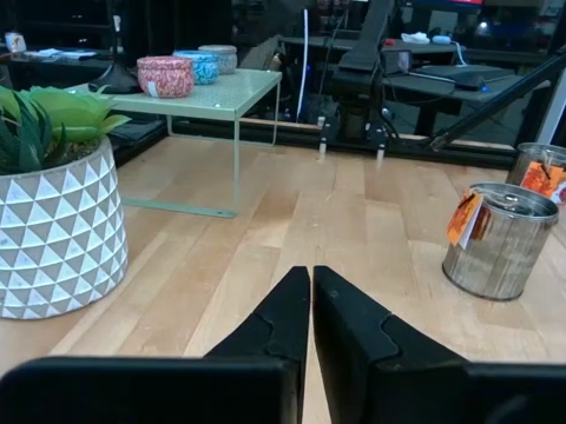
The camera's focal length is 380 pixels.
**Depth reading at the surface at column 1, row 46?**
Roughly 82.8 in

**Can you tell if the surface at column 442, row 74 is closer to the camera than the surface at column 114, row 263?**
No

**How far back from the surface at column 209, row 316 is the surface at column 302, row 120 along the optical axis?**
Roughly 22.2 in

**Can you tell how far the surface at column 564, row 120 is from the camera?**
Roughly 25.1 in

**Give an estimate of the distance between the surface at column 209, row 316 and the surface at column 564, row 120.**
Roughly 26.1 in

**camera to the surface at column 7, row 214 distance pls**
Roughly 9.8 in

